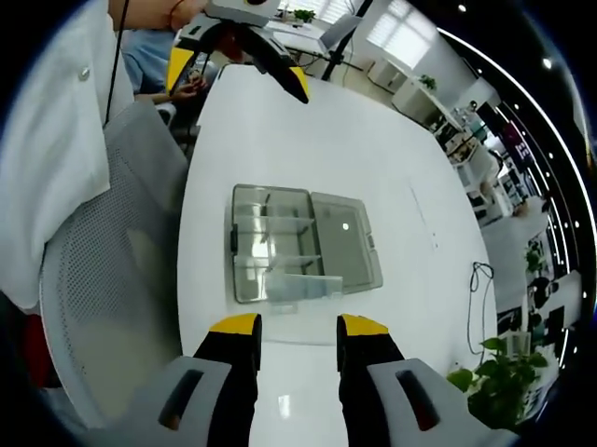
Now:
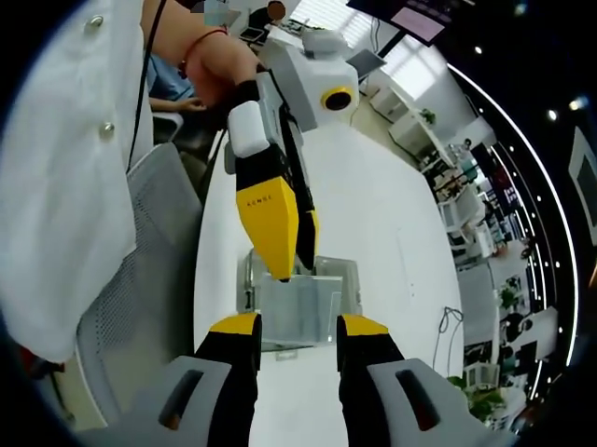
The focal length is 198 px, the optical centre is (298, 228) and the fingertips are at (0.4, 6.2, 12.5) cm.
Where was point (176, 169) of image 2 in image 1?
[156, 122]
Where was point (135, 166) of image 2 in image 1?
[113, 117]
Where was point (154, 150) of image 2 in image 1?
[132, 105]
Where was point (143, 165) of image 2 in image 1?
[121, 116]
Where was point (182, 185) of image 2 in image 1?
[164, 139]
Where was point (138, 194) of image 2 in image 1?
[116, 140]
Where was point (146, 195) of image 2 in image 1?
[125, 144]
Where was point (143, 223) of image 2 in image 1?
[123, 173]
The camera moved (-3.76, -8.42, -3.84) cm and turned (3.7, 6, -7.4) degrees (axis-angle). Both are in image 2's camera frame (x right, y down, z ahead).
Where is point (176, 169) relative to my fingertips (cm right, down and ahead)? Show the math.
In image 1: (156, 122)
Lens distortion: too large to triangulate
Depth by eye ≈ 22.3 cm
Right of the camera ≈ -16.6 cm
Down from the camera ≈ -8.1 cm
From the fingertips = (right, down, depth) - fingertips = (-16.6, -8.1, 22.3) - (0.4, 6.2, 12.5) = (-17.0, -14.3, 9.8) cm
Between the fingers? no
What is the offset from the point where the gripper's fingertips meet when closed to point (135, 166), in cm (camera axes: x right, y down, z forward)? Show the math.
In image 1: (113, 117)
Lens distortion: too large to triangulate
Depth by eye ≈ 15.1 cm
Right of the camera ≈ -17.6 cm
Down from the camera ≈ -6.7 cm
From the fingertips = (right, down, depth) - fingertips = (-17.6, -6.7, 15.1) - (0.4, 6.2, 12.5) = (-18.0, -12.9, 2.6) cm
Between the fingers? no
